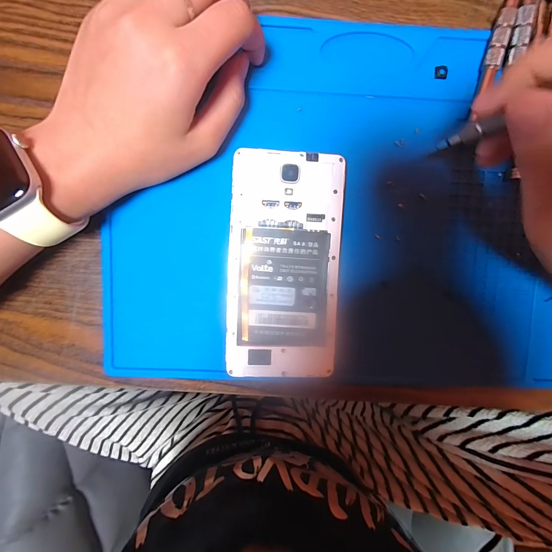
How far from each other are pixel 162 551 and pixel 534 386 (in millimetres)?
264

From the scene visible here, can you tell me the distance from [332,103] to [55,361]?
0.248 m

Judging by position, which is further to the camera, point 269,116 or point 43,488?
point 43,488

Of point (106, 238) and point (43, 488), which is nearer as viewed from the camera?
point (106, 238)

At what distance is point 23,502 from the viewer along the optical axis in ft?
1.295

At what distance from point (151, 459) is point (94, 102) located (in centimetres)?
51.2

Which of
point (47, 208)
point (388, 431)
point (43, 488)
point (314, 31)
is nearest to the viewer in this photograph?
point (47, 208)

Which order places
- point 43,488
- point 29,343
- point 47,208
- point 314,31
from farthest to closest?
1. point 43,488
2. point 29,343
3. point 314,31
4. point 47,208

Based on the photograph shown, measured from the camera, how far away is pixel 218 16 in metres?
0.126

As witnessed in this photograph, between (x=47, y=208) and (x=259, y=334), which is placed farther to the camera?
(x=259, y=334)

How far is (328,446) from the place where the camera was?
407mm

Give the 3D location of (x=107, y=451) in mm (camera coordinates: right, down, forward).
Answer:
(-253, 262, 455)

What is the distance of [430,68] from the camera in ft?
0.577

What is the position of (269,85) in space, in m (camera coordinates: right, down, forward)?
(-0.004, -0.118, 0.176)

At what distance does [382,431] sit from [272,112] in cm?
37.9

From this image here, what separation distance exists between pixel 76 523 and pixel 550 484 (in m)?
0.565

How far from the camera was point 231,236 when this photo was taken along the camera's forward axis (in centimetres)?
18.2

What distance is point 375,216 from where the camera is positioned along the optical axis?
187 millimetres

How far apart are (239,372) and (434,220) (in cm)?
16.0

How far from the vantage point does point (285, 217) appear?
0.591ft

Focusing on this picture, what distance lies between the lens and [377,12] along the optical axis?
17.3 cm

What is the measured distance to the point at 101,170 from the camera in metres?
0.149

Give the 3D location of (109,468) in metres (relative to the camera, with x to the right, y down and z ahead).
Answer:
(-0.257, 0.296, 0.471)
